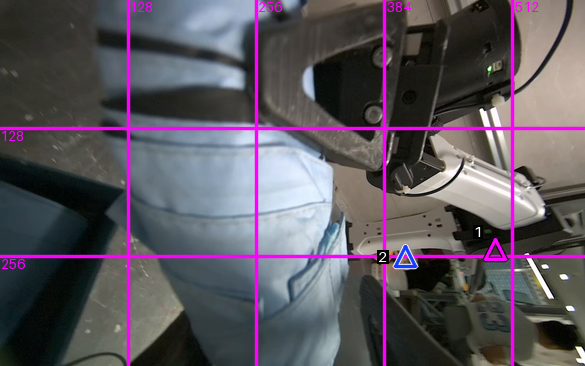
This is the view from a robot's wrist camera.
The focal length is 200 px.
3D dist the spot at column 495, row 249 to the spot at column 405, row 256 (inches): 27.3
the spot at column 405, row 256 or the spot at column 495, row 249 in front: spot at column 495, row 249
